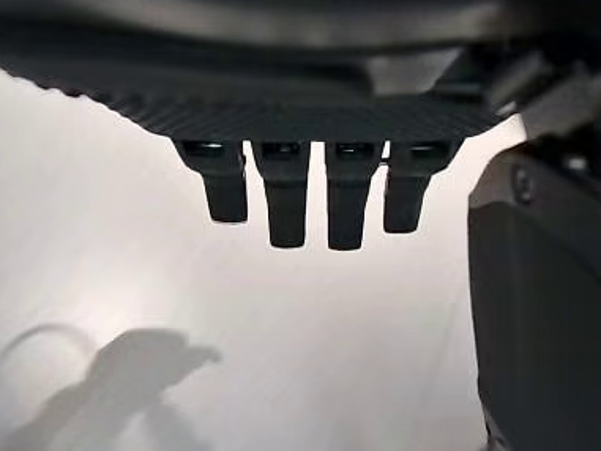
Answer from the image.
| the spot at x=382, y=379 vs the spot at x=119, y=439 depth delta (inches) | 5 |
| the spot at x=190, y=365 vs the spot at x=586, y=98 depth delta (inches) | 19 |
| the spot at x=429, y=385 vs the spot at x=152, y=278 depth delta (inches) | 4 |
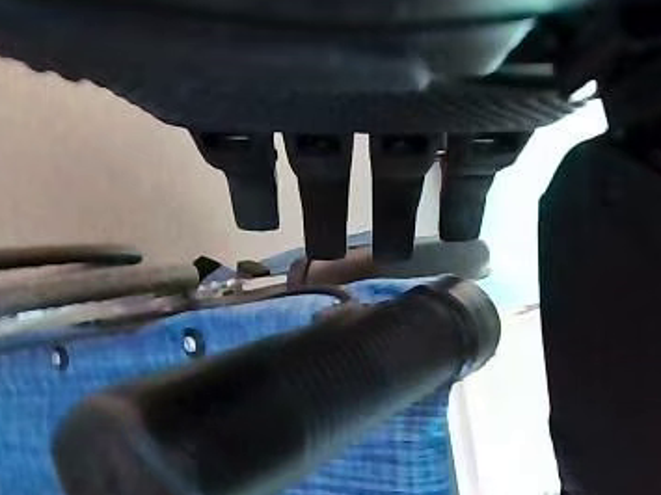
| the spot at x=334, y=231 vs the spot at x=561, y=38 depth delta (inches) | 3 |
